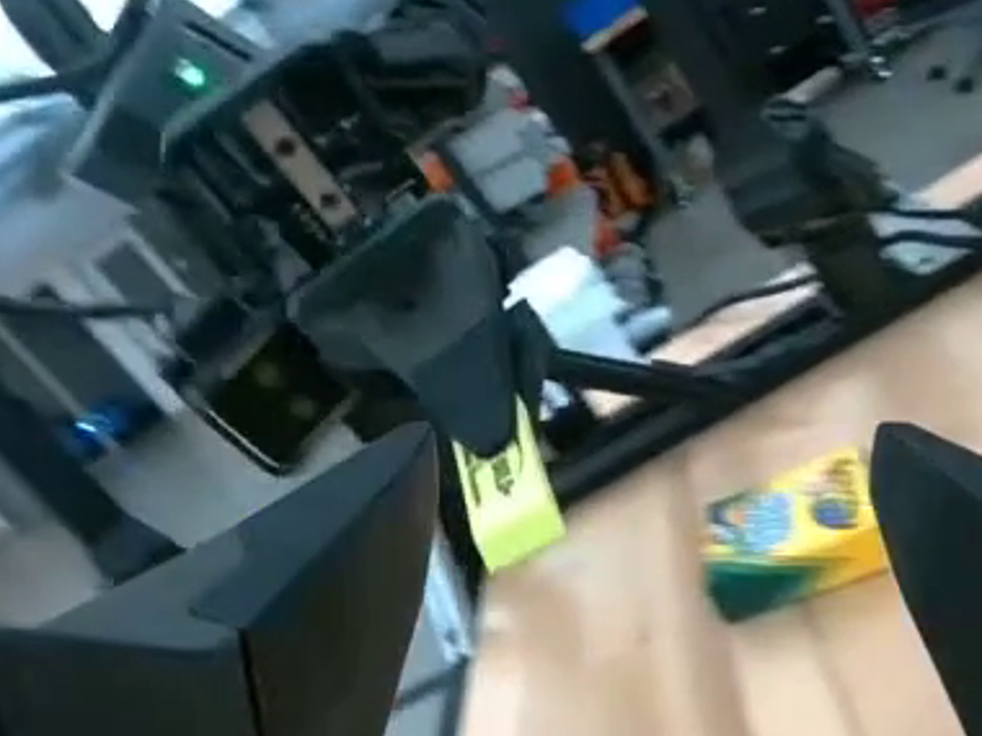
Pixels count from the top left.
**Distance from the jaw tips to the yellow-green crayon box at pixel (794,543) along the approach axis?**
around 10.3 inches

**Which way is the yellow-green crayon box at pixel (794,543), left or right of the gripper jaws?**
right

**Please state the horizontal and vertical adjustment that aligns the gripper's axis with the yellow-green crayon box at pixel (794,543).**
right 4.0 inches and down 8.0 inches

